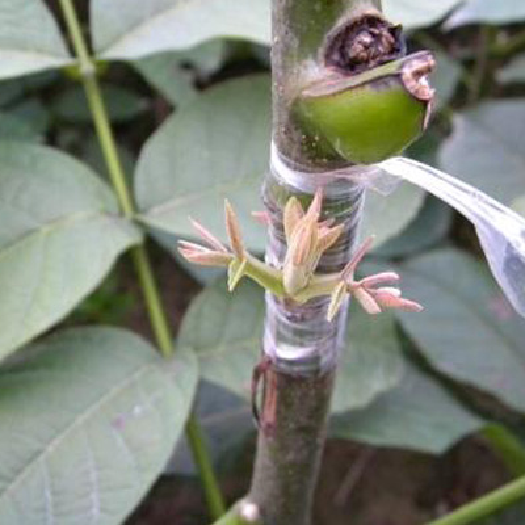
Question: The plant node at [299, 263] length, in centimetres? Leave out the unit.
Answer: 4.9

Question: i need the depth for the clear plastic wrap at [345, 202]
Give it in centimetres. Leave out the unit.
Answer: 29.0

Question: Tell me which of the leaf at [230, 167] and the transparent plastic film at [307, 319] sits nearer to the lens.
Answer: transparent plastic film

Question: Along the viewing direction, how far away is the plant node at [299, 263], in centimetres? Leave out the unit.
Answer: 28.2

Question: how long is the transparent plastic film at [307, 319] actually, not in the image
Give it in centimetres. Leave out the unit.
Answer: 4.4

